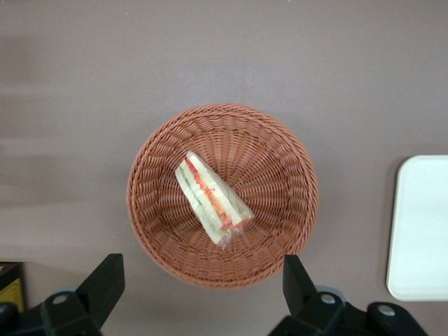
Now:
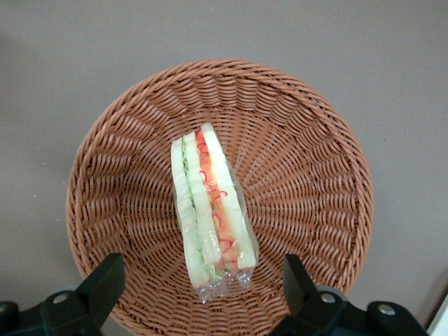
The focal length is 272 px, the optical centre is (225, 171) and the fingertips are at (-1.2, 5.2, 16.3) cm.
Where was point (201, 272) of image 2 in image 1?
[216, 235]
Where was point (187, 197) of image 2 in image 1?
[195, 200]
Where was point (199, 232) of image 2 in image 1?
[207, 216]
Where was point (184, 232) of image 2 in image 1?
[200, 219]
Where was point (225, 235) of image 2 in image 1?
[221, 212]
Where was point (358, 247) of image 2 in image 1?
[310, 210]
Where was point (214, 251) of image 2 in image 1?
[217, 222]
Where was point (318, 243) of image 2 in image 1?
[290, 210]
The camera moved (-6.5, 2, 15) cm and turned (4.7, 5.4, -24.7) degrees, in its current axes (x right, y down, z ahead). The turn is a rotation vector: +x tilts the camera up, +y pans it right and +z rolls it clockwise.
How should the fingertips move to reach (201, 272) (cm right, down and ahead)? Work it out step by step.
Match in image 1: (216, 235)
Lens distortion: small
With the camera's turn undone = (216, 235) rotated by (-4.7, -5.4, 24.7) degrees = (159, 244)
Disparity in x = 159 - 201 = -42 px
Pixels from centre = 159 - 225 = -66 px
Depth = (focal length × move right - pixels from centre × move ahead) / disparity = (272 × (-6.5) - (-66) × 15) / (-42) = (-1768 - (-990)) / (-42) = -778 / (-42) = 18.5 cm
Right of the camera = (x - centre x) × depth / focal length = (201 - 225) × 18.5 / 272 = -1.6 cm
Down from the camera = (y - centre y) × depth / focal length = (272 - 171) × 18.5 / 272 = 6.9 cm
From the fingertips = (right, down, depth) - fingertips = (-1.6, 6.9, 18.5) - (-1.2, 5.2, 16.3) = (-0.4, 1.7, 2.2) cm
Would the fingertips close on that exact spot? no
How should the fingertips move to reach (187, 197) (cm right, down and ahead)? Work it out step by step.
Match in image 1: (195, 200)
Lens distortion: small
With the camera's turn undone = (195, 200) rotated by (-4.7, -5.4, 24.7) degrees = (155, 202)
Disparity in x = 155 - 187 = -32 px
Pixels from centre = 155 - 225 = -70 px
Depth = (focal length × move right - pixels from centre × move ahead) / disparity = (272 × (-6.5) - (-70) × 15) / (-32) = (-1768 - (-1050)) / (-32) = -718 / (-32) = 22.4 cm
Right of the camera = (x - centre x) × depth / focal length = (187 - 225) × 22.4 / 272 = -3.1 cm
Down from the camera = (y - centre y) × depth / focal length = (197 - 171) × 22.4 / 272 = 2.1 cm
From the fingertips = (right, down, depth) - fingertips = (-3.1, 2.1, 22.4) - (-1.2, 5.2, 16.3) = (-1.9, -3.1, 6.1) cm
Would the fingertips close on that exact spot? no
